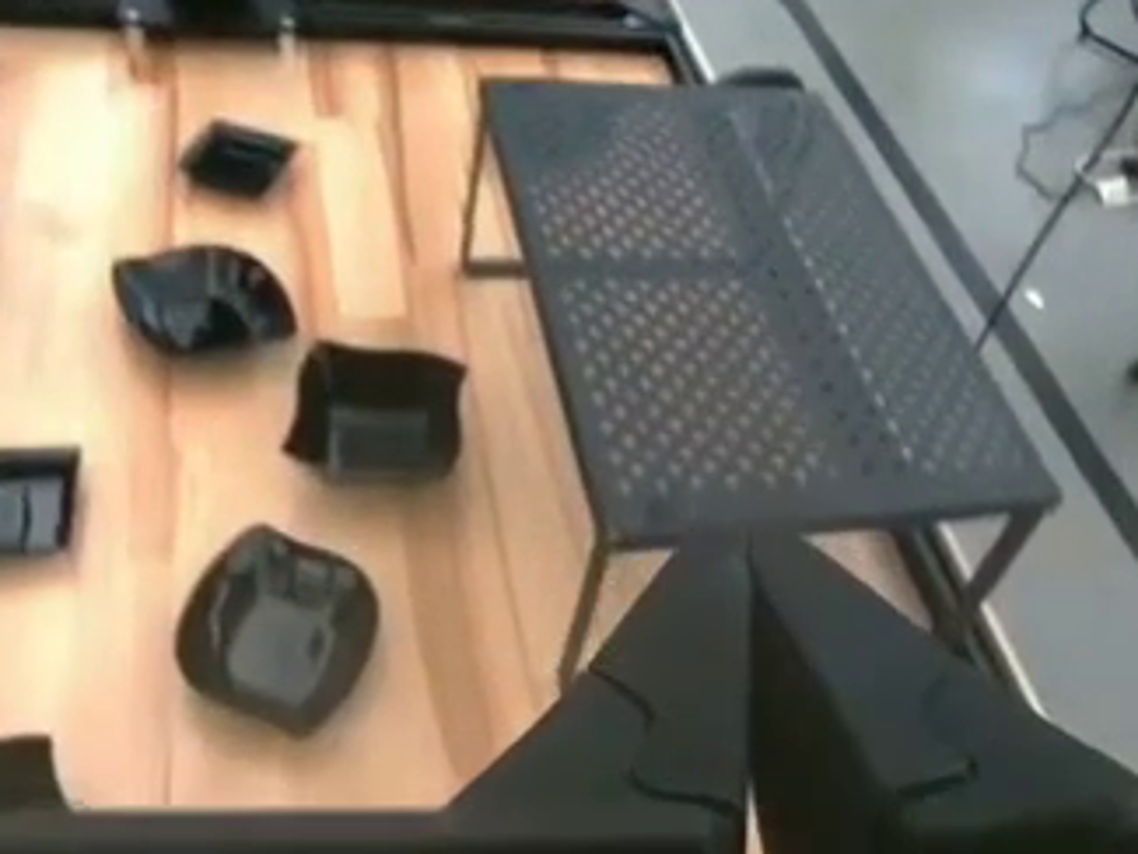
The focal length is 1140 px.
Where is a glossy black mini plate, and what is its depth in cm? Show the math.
Pixel: (281, 610)
Endpoints: (241, 713), (314, 546)
Span in the image = √((314 - 241)² + (713 - 546)²) = 182 px
Actual span ≈ 8.3 cm
Depth = focal length · actual span / span in the image = 1140 · 8.3 / 182 = 52.0 cm
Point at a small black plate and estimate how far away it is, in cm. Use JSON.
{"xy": [1, 505], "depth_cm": 54.1}
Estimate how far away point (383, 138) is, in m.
0.814
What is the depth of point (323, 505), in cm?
59.1
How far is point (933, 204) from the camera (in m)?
2.422
